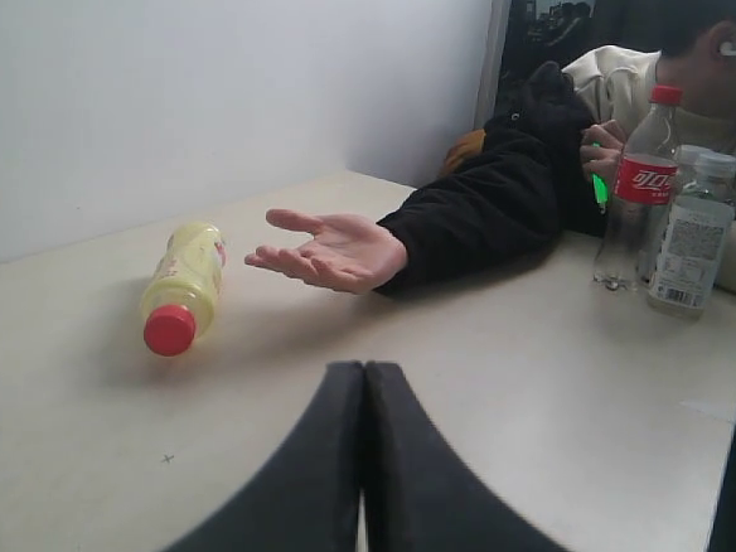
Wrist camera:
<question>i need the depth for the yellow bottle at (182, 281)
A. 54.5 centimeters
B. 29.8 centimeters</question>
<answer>A</answer>
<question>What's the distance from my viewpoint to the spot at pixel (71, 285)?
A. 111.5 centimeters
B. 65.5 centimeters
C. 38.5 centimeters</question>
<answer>B</answer>
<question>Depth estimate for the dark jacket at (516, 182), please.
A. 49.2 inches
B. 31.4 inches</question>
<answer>B</answer>
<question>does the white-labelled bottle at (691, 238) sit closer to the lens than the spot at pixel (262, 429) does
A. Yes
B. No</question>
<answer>B</answer>
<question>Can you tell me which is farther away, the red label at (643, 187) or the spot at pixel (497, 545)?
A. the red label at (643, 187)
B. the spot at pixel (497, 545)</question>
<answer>A</answer>
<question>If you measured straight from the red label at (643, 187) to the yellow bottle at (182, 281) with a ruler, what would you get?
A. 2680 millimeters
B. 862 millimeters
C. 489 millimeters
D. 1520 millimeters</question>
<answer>C</answer>
